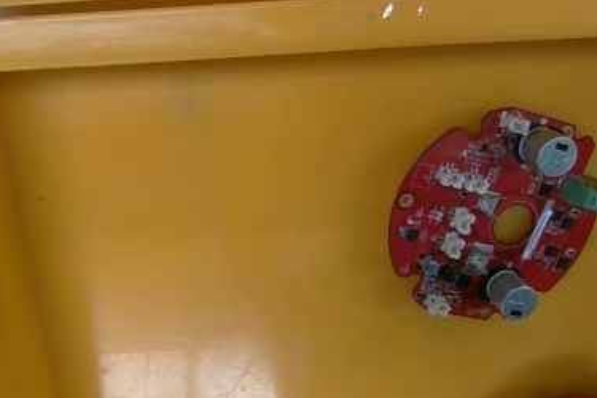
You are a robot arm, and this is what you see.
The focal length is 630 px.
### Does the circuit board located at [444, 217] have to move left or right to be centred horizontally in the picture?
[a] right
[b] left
[b] left

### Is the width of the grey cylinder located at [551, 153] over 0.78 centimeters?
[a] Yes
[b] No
[a] Yes

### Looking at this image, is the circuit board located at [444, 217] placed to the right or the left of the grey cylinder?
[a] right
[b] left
[b] left

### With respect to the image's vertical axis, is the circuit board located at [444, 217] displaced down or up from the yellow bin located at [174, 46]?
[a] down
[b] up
[a] down

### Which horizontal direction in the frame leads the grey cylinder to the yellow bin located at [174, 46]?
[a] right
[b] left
[b] left

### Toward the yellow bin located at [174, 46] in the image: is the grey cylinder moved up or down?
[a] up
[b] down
[a] up

